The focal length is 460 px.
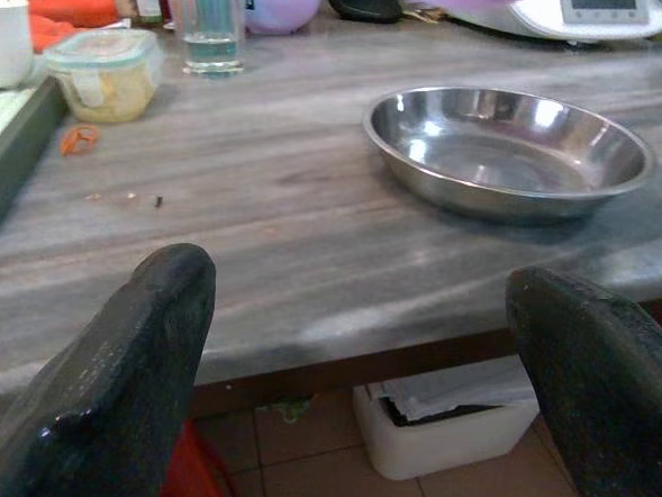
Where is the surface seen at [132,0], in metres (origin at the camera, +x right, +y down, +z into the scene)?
(-0.257, -0.320, 0.587)

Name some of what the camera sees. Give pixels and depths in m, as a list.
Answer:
- steel dish [510, 146]: 0.300 m

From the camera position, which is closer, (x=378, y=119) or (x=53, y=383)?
(x=53, y=383)

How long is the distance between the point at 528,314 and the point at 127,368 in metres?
0.07

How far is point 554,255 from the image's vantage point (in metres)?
0.22

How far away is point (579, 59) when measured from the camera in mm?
538

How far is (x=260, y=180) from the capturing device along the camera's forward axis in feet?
0.88

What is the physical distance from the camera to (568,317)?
79 millimetres

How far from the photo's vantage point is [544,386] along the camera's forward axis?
0.281ft

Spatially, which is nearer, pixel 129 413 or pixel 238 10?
pixel 129 413

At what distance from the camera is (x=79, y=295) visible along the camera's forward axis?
7.32 inches

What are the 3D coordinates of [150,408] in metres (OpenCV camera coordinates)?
(-0.027, 0.024, 0.068)

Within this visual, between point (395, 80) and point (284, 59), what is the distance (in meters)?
0.13

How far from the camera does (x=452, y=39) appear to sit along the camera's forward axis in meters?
0.60

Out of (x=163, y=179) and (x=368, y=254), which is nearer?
(x=368, y=254)

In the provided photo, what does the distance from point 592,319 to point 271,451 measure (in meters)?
0.93

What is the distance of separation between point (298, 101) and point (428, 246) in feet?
0.71

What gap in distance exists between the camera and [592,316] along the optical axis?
0.244ft
